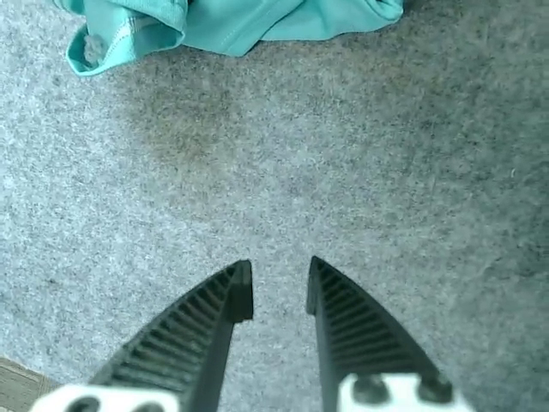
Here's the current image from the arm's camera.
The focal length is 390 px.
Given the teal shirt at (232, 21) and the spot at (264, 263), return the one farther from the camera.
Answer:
the spot at (264, 263)
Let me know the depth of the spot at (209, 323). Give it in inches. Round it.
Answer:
approximately 4 in
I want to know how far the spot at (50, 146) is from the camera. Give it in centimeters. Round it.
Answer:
approximately 28 cm
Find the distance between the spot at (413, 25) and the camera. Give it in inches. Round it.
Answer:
approximately 9 in
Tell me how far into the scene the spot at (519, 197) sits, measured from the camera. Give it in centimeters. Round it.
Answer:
approximately 23 cm
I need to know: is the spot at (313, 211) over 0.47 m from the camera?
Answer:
no
